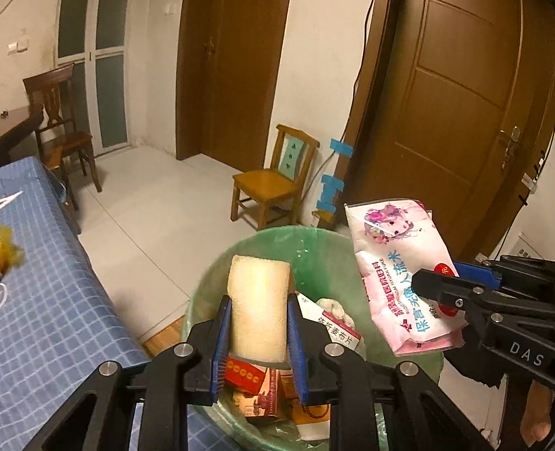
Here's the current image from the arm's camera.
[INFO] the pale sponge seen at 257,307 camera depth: 103mm
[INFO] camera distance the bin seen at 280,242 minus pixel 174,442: 233mm
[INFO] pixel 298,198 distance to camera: 1279mm
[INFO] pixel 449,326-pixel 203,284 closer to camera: pixel 449,326
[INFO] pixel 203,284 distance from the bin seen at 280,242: 99mm
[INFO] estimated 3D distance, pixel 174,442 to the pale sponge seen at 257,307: 70mm
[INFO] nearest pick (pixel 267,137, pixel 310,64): pixel 310,64
